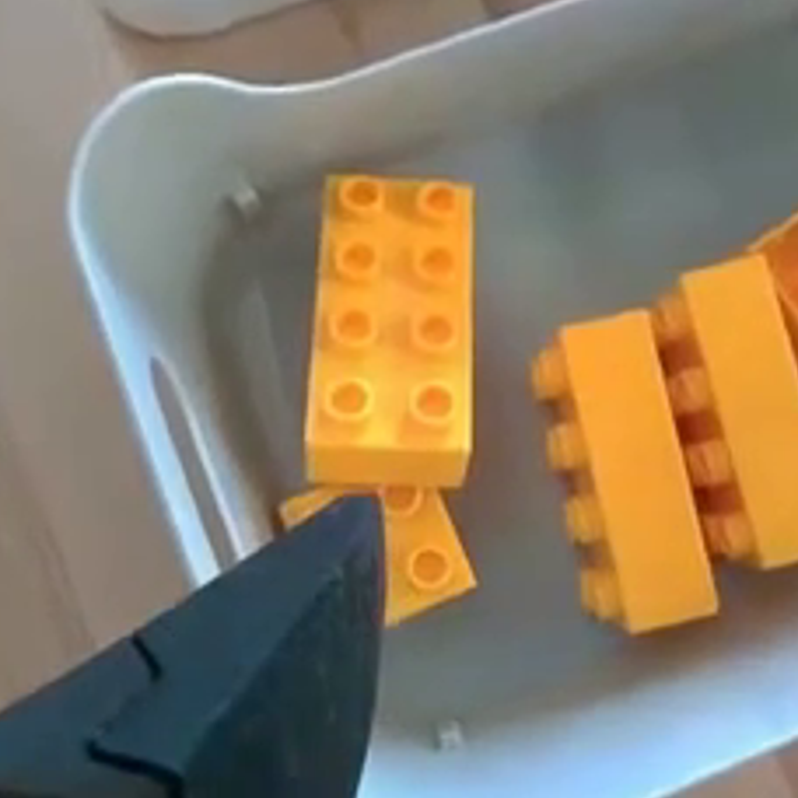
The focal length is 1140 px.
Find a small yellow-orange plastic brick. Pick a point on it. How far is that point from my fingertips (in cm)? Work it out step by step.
Where the fingertips would meet: pixel (642, 540), depth ≈ 10.9 cm
Small yellow-orange plastic brick: pixel (600, 383), depth ≈ 23.4 cm
Forward = object depth - fingertip depth = 23.4 - 10.9 = 12.5 cm
Right of the fingertips ≈ 0.3 cm
Down from the fingertips ≈ -1.1 cm
Total distance = √(forward² + right² + down²) = √(12.5² + 0.3² + (-1.1)²) = 12.6 cm
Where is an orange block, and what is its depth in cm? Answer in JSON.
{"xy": [428, 568], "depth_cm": 23.6}
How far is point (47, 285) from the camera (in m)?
0.258
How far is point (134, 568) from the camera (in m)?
0.253
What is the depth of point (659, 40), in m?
0.257
